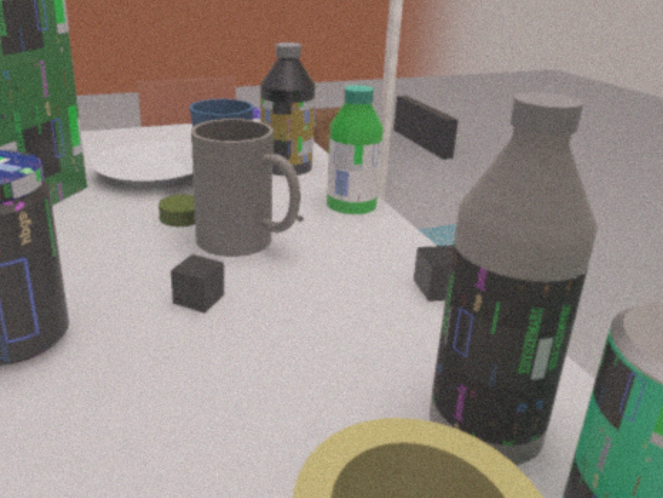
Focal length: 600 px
| the bottle located at x=290, y=109 depth beyond the cube located at x=197, y=283 (inches) | 10 |
| range to point x=439, y=411 (inches) | 14 |
| point x=207, y=217 z distance from camera (inches) | 21 |
| point x=629, y=403 distance from viewpoint (inches) | 10 |
